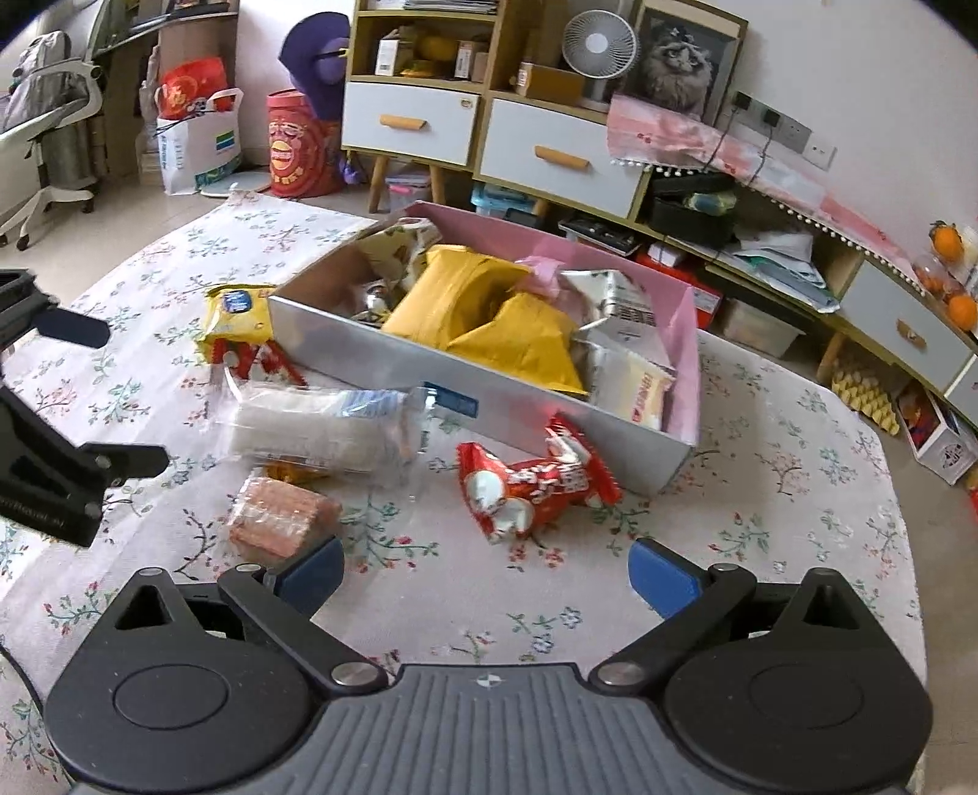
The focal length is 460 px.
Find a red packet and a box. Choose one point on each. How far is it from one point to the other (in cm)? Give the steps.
Red packet: at (532, 482), depth ≈ 20.3 cm
Box: at (482, 398), depth ≈ 23.2 cm
Difference across the image ≈ 4.6 cm
Depth difference = 23.2 − 20.3 = 2.9 cm
Distance = √(difference across the image² + depth difference²) = √(4.6² + 2.9²) = 5.4 cm
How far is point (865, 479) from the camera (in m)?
0.298
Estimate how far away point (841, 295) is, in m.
0.804
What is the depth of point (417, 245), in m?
0.309
